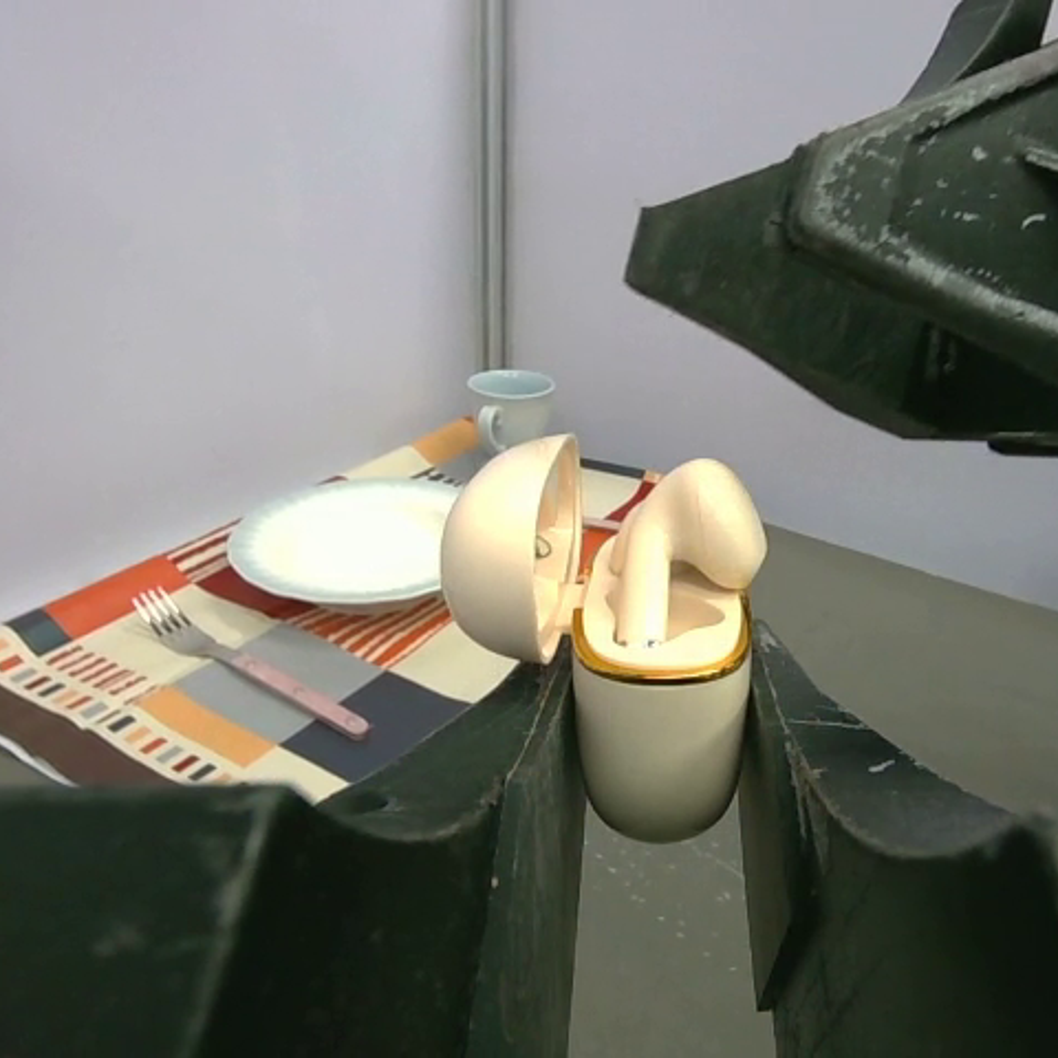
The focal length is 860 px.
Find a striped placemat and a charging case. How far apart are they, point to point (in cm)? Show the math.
Striped placemat: pixel (69, 684), depth ~ 54.3 cm
Charging case: pixel (662, 706), depth ~ 9.8 cm
Offset across the image ~ 38.3 cm
Depth offset = 54.3 - 9.8 = 44.5 cm
Total distance = sqrt(offset across the image**2 + depth offset**2) = sqrt(38.3**2 + 44.5**2) = 58.7 cm
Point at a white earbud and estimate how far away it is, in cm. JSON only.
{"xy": [697, 519], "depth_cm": 11.3}
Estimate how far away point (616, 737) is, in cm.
10.1
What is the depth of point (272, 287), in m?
0.742
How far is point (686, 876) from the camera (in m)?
0.450
